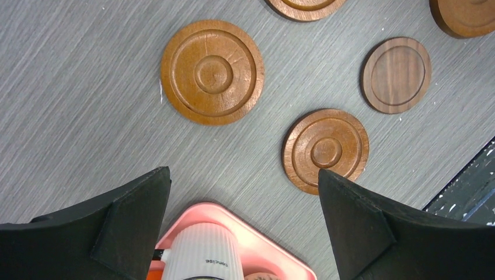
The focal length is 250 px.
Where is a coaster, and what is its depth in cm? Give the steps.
Position in the image: (212, 61)
Edges: (212, 20), (212, 124)
Apparent size = 124 − 20 = 104 px
Actual size ≈ 10.6 cm
Distance from the camera = focal length × actual size / apparent size = 250 × 10.6 / 104 = 25.5 cm
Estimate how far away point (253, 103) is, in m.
0.28
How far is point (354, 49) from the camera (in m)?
0.29
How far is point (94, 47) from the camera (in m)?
0.25
